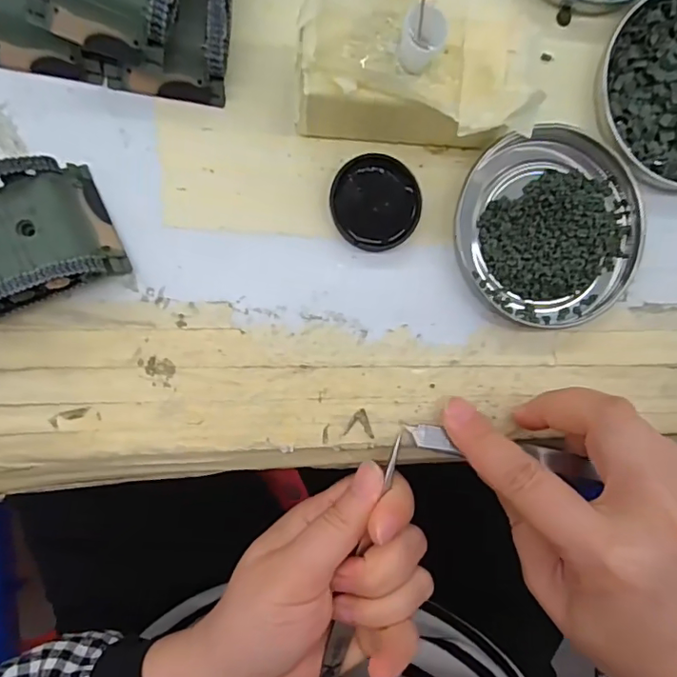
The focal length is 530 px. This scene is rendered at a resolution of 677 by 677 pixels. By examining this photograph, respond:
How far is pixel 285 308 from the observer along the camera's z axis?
22.1cm

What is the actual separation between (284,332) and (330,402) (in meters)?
0.034

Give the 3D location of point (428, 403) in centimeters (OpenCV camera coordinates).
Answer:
(3.8, 2.8, 22.2)

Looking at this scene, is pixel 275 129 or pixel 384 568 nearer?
pixel 384 568

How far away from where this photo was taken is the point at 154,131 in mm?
223

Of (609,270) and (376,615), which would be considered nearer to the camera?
(376,615)

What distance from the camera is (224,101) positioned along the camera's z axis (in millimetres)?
226

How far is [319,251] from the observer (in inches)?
8.81

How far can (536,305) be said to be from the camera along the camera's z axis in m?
0.228

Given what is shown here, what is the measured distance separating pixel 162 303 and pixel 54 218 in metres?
0.044

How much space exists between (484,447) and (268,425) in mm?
87

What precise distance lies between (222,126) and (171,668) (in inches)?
8.82

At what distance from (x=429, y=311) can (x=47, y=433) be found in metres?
0.158

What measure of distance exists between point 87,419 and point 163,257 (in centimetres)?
6.9

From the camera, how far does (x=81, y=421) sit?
0.685 feet

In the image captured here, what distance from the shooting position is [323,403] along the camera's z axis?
21.9cm

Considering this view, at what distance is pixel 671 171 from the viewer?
23.3 cm

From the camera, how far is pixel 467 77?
0.653 feet

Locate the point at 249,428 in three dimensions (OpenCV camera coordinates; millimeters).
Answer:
(-36, 38, 216)

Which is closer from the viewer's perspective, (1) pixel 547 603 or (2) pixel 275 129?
(1) pixel 547 603

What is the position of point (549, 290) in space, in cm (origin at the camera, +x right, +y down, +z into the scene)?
(8.9, -1.9, 22.4)
